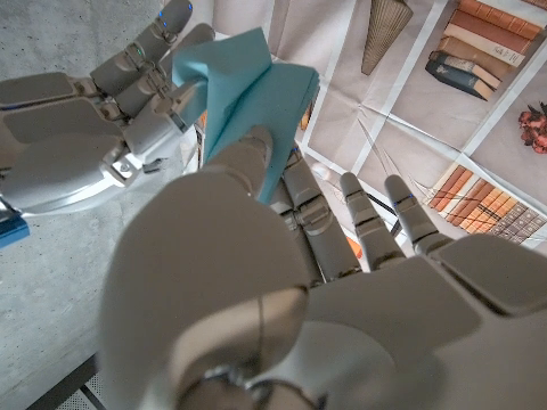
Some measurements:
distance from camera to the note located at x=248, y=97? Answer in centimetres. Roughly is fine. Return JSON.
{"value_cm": 15}

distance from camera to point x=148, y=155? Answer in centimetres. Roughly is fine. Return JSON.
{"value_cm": 16}

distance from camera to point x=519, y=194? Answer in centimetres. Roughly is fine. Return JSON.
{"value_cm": 41}

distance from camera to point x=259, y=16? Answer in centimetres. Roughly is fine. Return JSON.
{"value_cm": 61}

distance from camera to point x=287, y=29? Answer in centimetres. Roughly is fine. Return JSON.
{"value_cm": 58}

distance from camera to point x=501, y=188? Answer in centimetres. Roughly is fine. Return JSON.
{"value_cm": 42}

